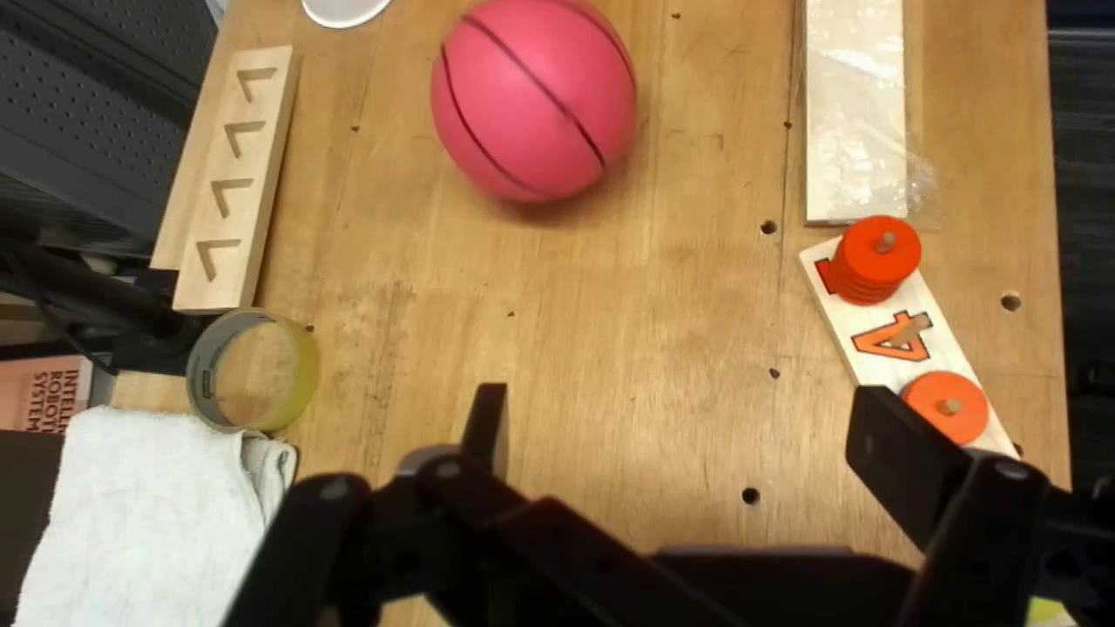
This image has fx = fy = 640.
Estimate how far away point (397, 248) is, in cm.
43.9
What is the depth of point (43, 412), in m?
0.785
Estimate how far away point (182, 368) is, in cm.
44.7
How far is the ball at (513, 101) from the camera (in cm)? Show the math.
Actual span ≈ 10.9 cm
Opposite edges: (431, 101), (635, 101)
Apparent span = 635 - 431 = 204 px
Distance = focal length * actual span / apparent span = 640 * 10.9 / 204 = 34.2 cm
